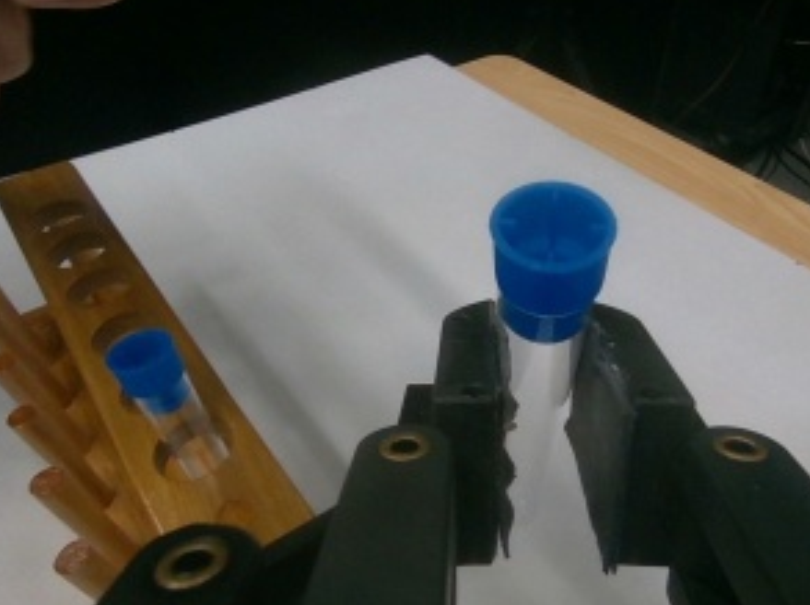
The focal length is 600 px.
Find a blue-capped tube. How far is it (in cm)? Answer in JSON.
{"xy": [142, 357], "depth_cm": 15.3}
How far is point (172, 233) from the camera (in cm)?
38.9
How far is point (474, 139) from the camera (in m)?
0.475
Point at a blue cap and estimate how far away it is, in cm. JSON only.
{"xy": [554, 222], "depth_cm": 6.7}
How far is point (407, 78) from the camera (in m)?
0.551
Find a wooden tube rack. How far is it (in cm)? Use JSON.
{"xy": [161, 504], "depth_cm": 16.4}
